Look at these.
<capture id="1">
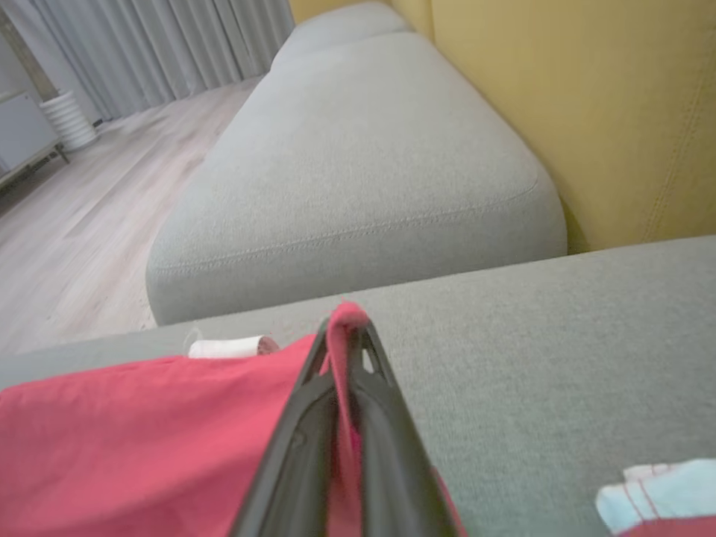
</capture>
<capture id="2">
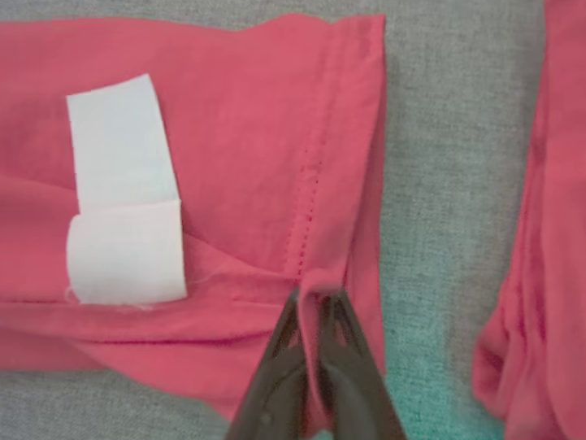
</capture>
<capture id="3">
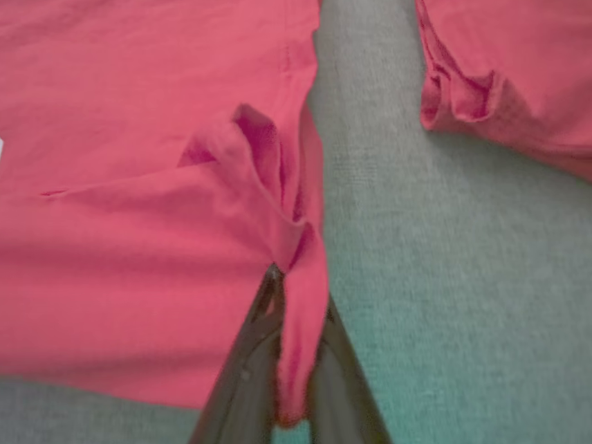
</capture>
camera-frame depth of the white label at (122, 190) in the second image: 5.0 inches
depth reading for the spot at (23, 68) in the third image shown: 6.4 inches
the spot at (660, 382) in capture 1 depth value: 7.2 inches
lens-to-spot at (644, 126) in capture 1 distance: 13.8 inches
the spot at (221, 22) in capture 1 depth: 116.9 inches
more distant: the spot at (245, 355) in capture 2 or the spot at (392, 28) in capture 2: The spot at (392, 28) in capture 2
